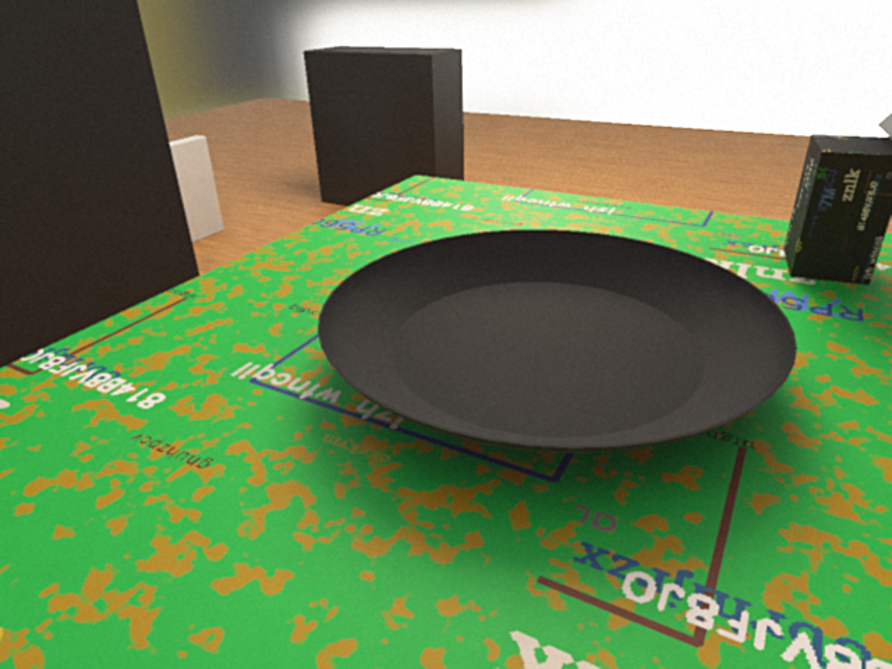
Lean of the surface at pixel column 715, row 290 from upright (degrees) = 55
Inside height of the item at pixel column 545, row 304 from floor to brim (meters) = 0.018
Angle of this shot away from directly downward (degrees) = 61
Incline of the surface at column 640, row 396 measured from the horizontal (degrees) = 0
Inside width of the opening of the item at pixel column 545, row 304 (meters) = 0.182
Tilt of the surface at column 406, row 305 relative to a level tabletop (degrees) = 26
